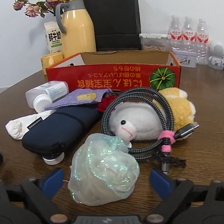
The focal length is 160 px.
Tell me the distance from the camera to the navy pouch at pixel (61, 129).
The camera is 0.21 meters from the navy pouch at pixel (61, 129).
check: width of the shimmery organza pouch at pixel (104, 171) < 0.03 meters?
No
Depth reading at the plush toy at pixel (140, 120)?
Close to 0.20 meters.
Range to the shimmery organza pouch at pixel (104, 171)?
It's roughly 0.13 meters from the lens.
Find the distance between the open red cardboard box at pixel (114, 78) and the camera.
Roughly 0.36 meters.
